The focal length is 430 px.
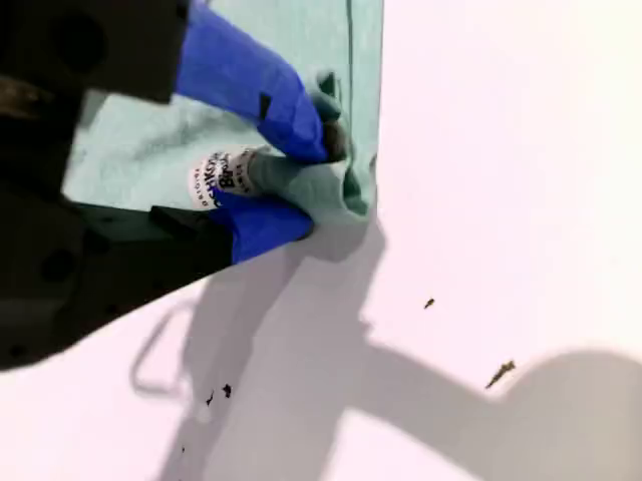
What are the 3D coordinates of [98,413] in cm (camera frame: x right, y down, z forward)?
(-8.6, 7.0, 15.6)

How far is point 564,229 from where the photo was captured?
8.5 centimetres

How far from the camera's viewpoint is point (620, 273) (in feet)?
0.26

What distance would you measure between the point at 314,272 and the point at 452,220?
0.04m

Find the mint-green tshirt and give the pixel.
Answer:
[139, 150]

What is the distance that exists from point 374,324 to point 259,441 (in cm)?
5.1

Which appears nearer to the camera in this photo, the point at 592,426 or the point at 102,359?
the point at 592,426

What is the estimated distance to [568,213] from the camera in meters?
0.08

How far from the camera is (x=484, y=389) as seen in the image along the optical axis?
0.09 meters

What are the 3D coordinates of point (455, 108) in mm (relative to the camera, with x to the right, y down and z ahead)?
(25, -31, 98)

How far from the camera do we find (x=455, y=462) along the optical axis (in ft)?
0.30

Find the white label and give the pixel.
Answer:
(218,176)

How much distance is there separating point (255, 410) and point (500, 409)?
66mm

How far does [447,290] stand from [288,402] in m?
0.06

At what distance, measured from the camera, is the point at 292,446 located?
0.11 meters

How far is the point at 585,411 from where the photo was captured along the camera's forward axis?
7.9 centimetres

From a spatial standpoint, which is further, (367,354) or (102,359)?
(102,359)

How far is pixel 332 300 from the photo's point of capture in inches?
4.35
